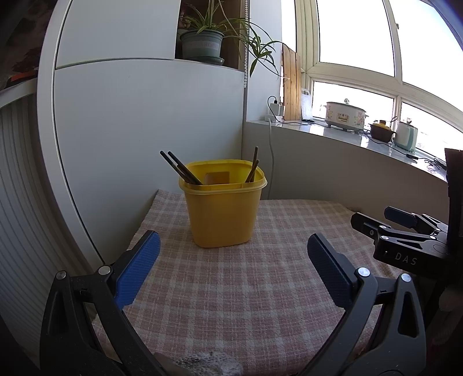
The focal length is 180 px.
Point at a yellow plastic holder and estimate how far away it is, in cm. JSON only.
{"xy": [222, 208], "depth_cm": 28.0}
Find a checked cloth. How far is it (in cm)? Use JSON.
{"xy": [260, 289], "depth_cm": 24.4}
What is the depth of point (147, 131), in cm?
39.3
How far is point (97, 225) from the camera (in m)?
0.34
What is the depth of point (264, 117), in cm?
75.6
